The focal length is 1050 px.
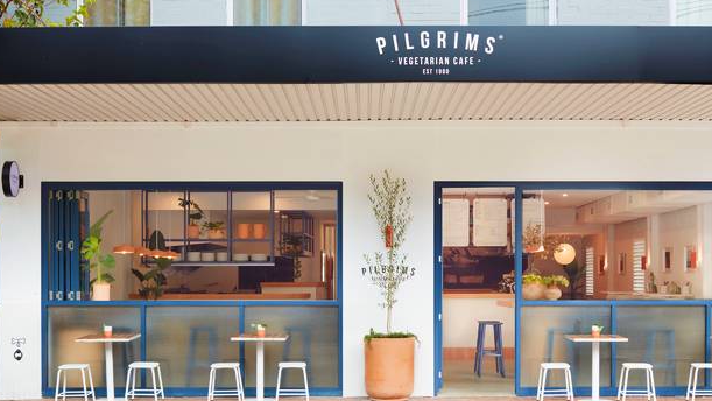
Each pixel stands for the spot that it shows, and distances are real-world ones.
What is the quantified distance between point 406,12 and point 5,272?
208 inches

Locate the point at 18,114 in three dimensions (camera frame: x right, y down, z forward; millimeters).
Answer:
(-3598, -913, 11242)

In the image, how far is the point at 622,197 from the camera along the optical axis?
11.7m

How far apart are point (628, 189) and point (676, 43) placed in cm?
304

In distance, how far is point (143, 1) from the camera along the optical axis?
39.2 feet

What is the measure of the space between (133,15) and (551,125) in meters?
4.89

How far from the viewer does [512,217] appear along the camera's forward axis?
13.2 metres

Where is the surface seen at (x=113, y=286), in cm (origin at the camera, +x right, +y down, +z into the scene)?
(-272, 96, 1185)

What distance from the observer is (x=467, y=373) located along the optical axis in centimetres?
1339

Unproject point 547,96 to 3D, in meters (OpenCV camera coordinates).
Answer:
(1.84, -1.01, 10.05)

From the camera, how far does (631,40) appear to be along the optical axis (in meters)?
8.93

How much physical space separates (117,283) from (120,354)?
0.79 m

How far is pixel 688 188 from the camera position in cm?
1168

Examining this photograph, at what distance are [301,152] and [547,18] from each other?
3.18m

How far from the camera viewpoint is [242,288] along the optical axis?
11823mm

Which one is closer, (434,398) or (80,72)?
(80,72)

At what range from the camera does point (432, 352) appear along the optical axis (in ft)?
38.0

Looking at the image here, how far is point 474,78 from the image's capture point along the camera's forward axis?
29.8ft

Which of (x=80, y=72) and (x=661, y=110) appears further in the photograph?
(x=661, y=110)

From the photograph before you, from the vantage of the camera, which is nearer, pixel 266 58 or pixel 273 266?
pixel 266 58

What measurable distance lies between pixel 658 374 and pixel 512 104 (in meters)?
3.60
